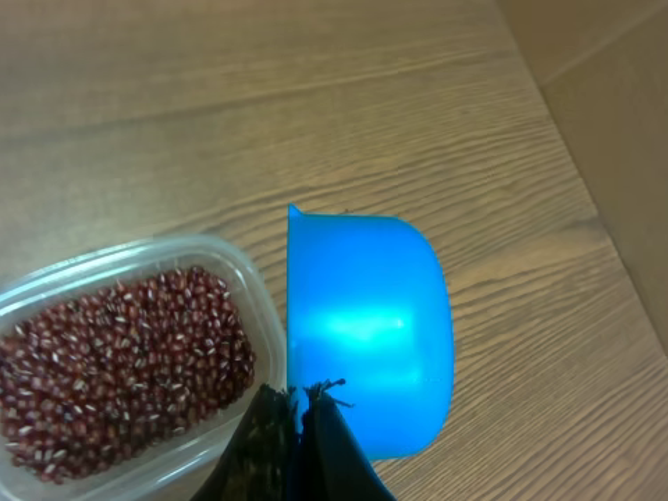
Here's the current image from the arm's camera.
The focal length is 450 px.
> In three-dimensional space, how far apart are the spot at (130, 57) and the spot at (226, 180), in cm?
Around 11.7 cm.
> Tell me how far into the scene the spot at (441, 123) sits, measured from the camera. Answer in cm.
Around 45.1 cm.
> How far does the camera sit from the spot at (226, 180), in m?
Around 0.340 m.
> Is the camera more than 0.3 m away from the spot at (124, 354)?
Nope.
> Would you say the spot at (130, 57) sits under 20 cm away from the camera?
Nope.
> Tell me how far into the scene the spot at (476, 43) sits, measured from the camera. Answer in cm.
Around 50.5 cm.
